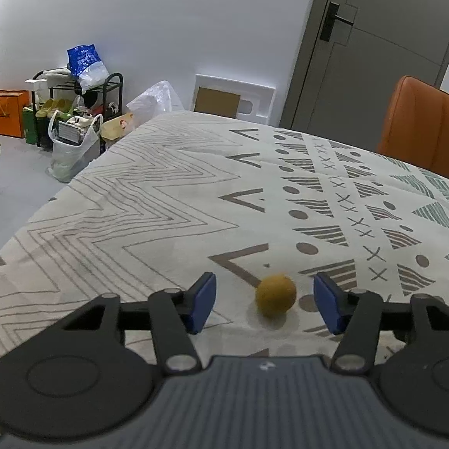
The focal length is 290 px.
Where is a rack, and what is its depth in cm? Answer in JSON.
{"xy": [113, 82], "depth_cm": 143.6}
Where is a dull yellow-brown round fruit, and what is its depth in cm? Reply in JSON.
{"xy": [276, 292], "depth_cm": 17.3}
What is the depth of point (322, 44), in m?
1.365
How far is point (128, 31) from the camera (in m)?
1.298
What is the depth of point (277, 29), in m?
1.331
